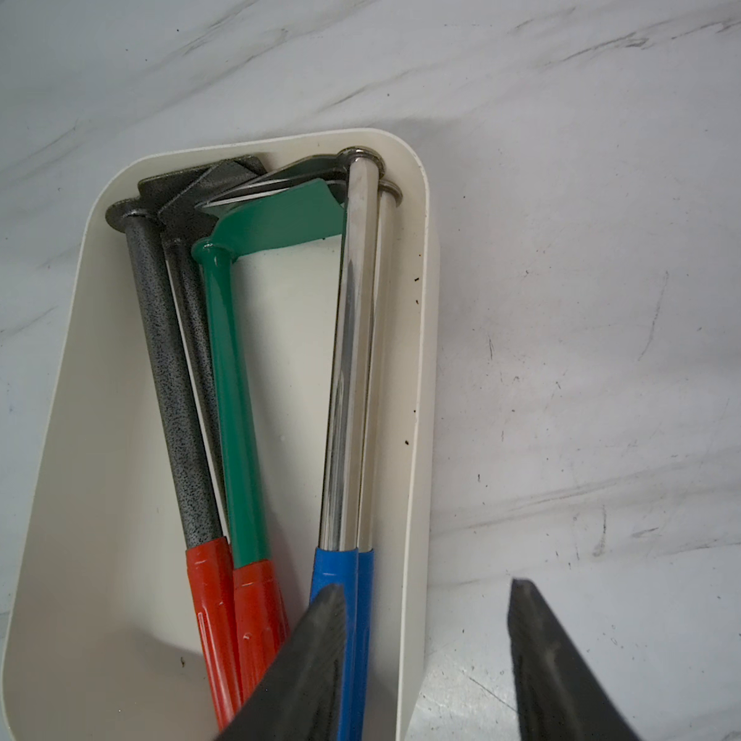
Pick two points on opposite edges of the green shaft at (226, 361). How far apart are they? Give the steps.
Actual span: about 22.5 cm
Endpoints: (211, 243), (253, 562)
Apparent span = sqrt((253 - 211)^2 + (562 - 243)^2) = 322 px
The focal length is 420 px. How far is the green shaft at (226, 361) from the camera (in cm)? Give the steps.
Depth = focal length * actual span / apparent span = 420 * 22.5 / 322 = 29.3 cm
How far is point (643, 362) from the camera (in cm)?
28.3
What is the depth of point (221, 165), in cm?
28.7
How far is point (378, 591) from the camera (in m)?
0.284
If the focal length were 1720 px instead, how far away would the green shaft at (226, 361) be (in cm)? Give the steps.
Depth = focal length * actual span / apparent span = 1720 * 22.5 / 322 = 120.2 cm
